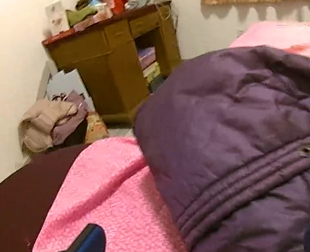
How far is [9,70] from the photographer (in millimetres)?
1235

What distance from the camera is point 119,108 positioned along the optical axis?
1.475 metres

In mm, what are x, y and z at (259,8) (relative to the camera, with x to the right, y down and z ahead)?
(750, -945, 1595)

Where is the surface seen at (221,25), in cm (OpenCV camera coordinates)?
(50.3, -83.3, 179.2)

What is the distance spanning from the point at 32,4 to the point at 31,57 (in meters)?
0.376

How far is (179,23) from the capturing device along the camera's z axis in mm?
1933

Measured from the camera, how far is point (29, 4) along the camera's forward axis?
128.0 cm

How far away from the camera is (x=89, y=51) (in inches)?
52.06

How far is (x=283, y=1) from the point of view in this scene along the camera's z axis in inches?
58.25

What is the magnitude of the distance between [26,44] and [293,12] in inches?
73.88

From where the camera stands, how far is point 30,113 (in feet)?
3.994

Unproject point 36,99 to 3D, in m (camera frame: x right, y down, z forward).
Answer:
(-0.761, -0.190, 1.397)

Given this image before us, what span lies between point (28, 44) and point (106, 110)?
692mm

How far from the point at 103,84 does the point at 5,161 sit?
2.414 feet

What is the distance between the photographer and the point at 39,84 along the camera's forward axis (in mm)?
1414

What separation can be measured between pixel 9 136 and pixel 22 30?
64.7cm

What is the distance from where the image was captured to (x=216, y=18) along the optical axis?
178.1 centimetres
